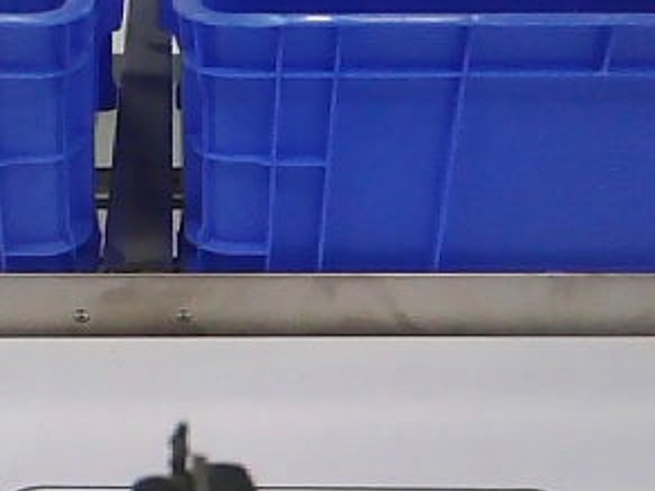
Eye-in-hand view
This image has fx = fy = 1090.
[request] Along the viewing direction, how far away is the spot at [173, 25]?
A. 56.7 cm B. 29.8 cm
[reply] A
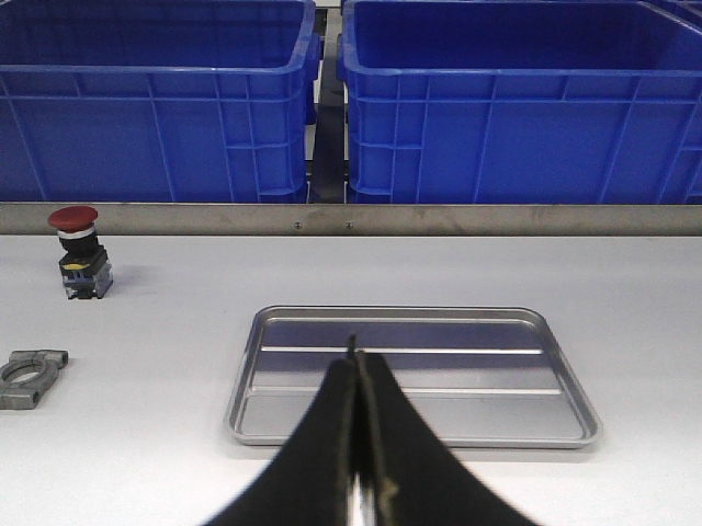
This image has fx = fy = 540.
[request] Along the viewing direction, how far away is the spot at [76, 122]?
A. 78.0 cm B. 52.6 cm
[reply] B
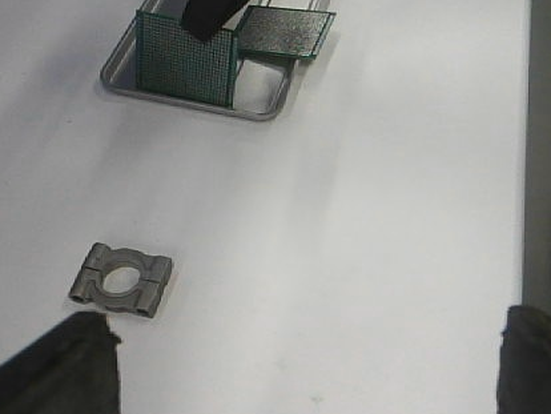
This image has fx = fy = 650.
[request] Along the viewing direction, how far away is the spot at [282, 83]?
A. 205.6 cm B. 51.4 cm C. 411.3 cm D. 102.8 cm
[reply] B
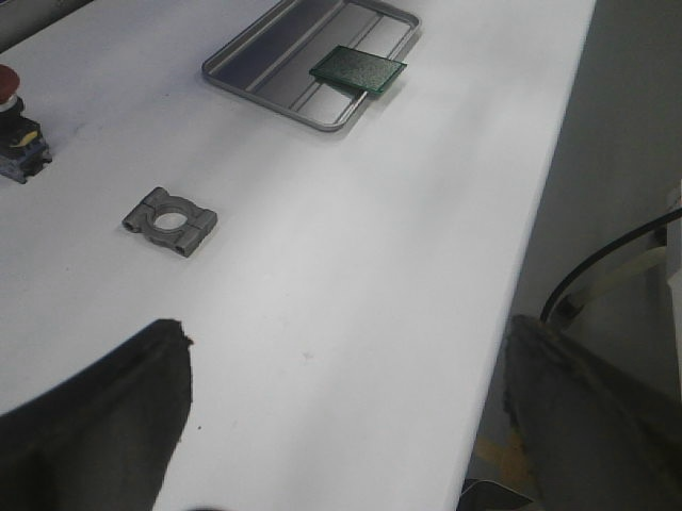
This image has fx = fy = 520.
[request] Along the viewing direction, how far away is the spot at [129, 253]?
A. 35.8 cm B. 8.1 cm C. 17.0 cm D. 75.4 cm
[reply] A
